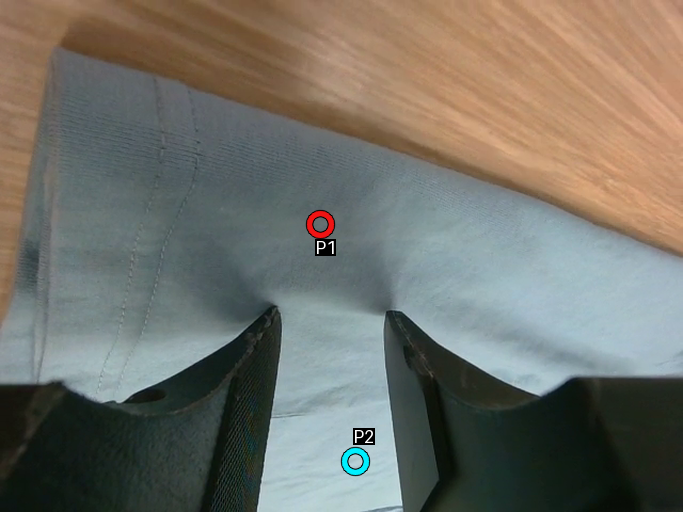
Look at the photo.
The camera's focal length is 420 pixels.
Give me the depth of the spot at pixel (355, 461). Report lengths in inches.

11.2

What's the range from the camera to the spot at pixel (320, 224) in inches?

4.9

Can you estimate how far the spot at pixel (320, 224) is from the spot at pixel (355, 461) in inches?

8.6

